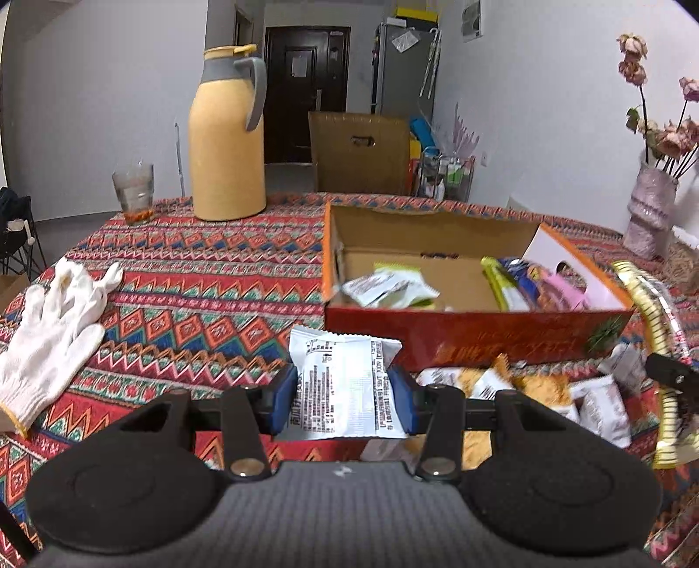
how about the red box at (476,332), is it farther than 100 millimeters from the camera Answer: yes
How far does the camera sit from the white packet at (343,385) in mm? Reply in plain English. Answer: 135 millimeters or so.
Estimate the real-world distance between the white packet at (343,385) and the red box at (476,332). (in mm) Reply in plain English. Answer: Just about 146 millimeters.
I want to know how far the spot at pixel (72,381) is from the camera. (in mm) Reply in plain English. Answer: Looks like 213 millimeters.
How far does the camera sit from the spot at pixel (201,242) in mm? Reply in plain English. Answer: I'd estimate 457 millimeters.
